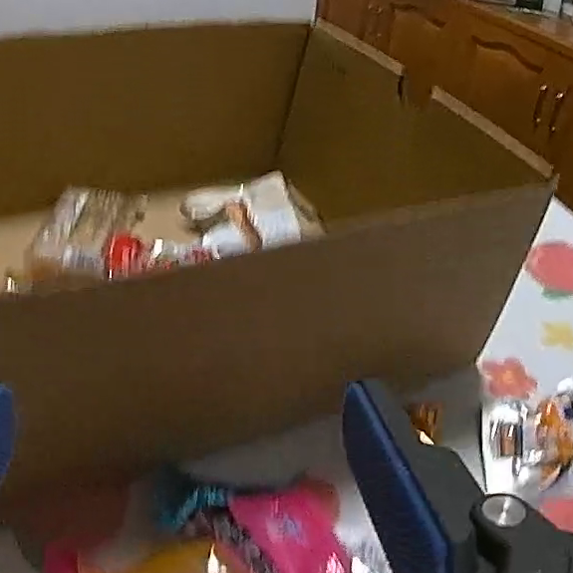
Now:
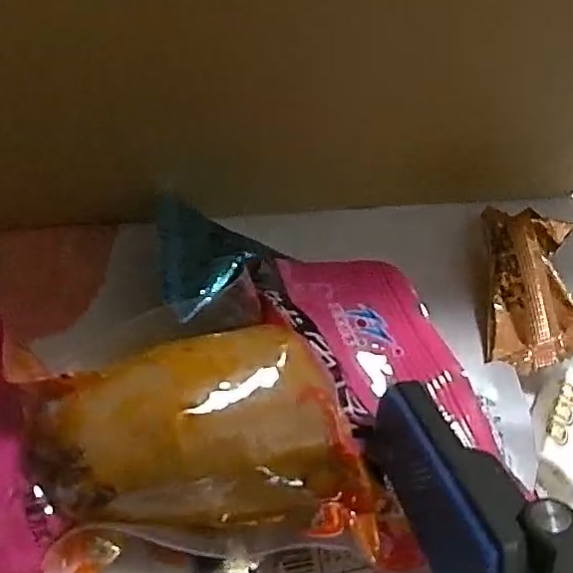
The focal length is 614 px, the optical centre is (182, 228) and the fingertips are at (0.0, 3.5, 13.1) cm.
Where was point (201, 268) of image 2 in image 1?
[179, 504]
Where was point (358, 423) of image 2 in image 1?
out of view
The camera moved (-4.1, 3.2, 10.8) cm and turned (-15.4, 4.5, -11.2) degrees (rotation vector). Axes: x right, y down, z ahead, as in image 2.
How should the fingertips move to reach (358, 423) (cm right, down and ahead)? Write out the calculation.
Same point in image 1: out of view, so can't triangulate
Depth by eye ≈ 11.2 cm
Right of the camera ≈ 3.4 cm
Down from the camera ≈ 3.8 cm
From the fingertips = (right, down, depth) − fingertips = (3.4, 3.8, 11.2) − (0.0, 3.5, 13.1) = (3.4, 0.3, -1.9) cm
Would closing now pinch that exact spot? maybe
